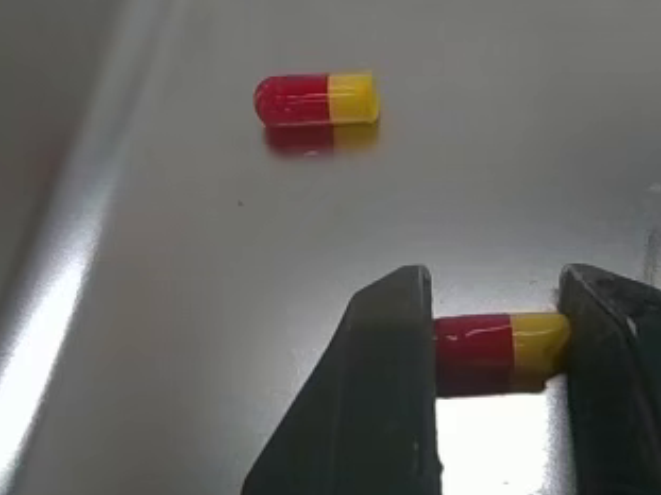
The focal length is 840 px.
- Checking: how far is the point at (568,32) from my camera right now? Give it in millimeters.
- 126 millimeters
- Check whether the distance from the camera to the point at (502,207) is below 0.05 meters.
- no
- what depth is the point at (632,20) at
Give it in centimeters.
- 12.6 centimeters
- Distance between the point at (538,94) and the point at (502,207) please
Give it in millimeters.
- 21 millimeters
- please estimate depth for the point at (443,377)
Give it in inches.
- 3.8 inches
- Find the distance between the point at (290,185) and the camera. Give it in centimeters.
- 11.7 centimeters
